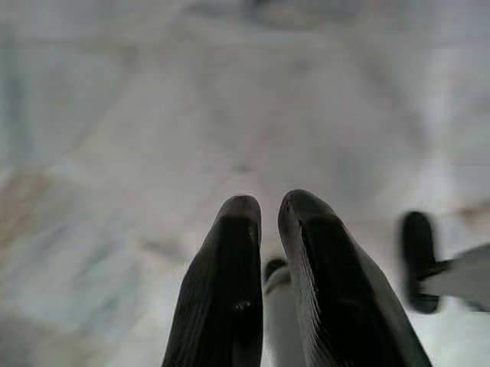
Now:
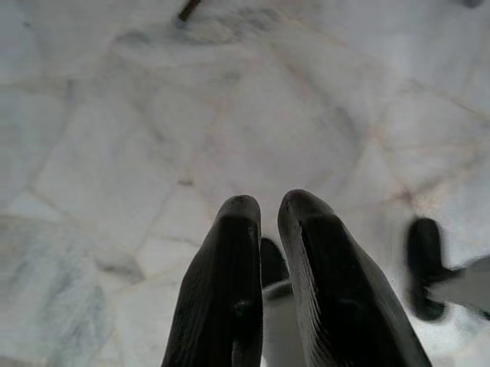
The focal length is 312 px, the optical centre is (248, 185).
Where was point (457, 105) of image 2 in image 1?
out of view
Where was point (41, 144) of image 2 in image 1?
[90, 107]
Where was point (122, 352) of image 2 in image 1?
[154, 333]
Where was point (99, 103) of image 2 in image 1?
[156, 74]
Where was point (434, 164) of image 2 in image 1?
out of view
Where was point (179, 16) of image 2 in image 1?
out of view
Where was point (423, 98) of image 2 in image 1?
out of view
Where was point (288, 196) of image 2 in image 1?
on the gripper
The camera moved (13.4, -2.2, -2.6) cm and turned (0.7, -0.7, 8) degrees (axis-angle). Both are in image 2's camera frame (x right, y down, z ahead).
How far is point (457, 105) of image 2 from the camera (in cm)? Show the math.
Match in image 1: out of view, so can't triangulate
Depth ≈ 64.5 cm
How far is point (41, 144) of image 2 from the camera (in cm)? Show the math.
Match in image 1: (90, 107)
Lens distortion: small
With the camera's turn undone = (90, 107) rotated by (-0.7, 0.7, -8) degrees = (86, 134)
Parallax in x = 86 - 41 = 45 px
Pixels from centre = 86 - 248 = -162 px
Depth = (focal length × move right - pixels from centre × move ahead) / parallax = (312 × 13.4 - (-162) × (-2.6)) / 45 = (4180.8 - 421.2) / 45 = 3759.6 / 45 = 83.5 cm
